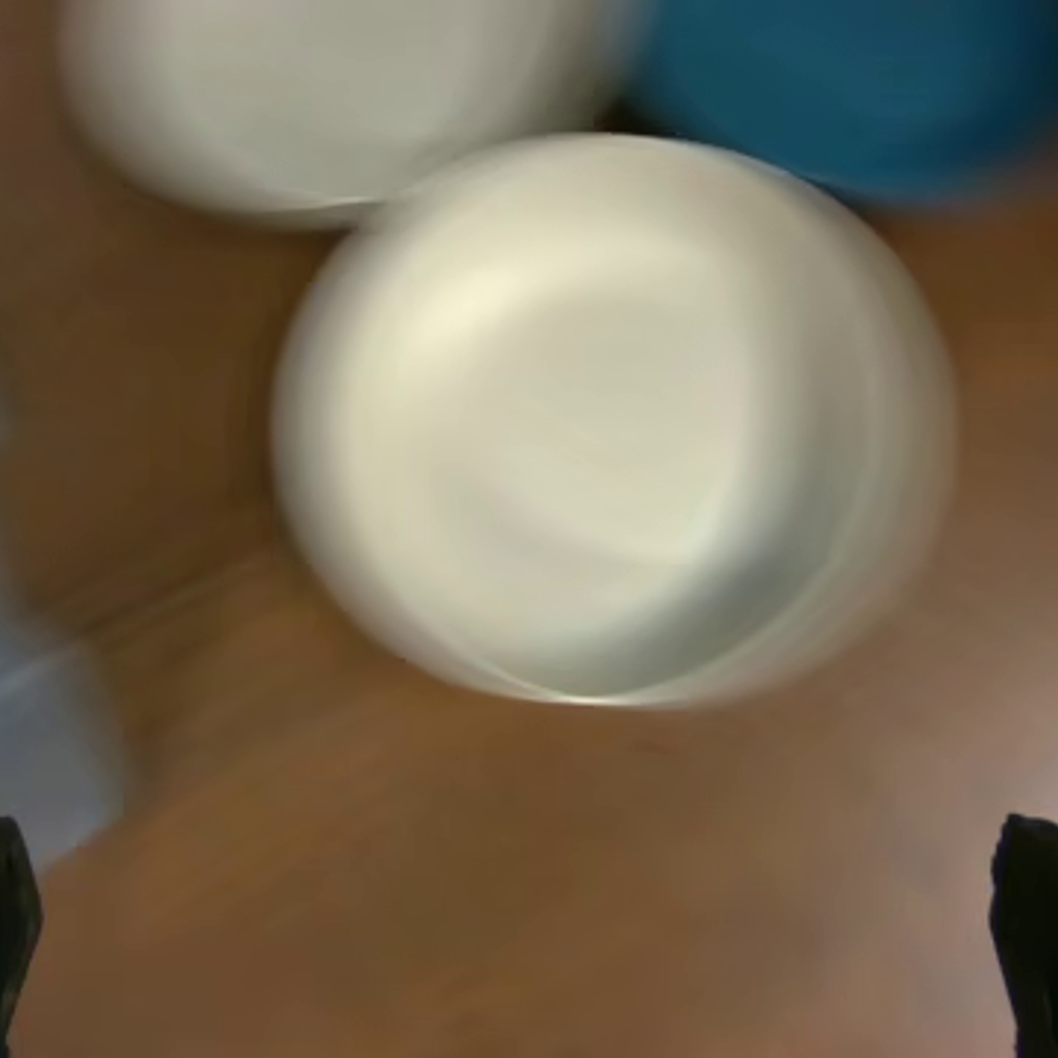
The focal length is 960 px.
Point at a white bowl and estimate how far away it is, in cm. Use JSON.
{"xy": [612, 392], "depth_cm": 36.9}
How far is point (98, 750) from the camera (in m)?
0.363
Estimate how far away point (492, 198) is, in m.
0.354
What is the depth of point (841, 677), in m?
0.332
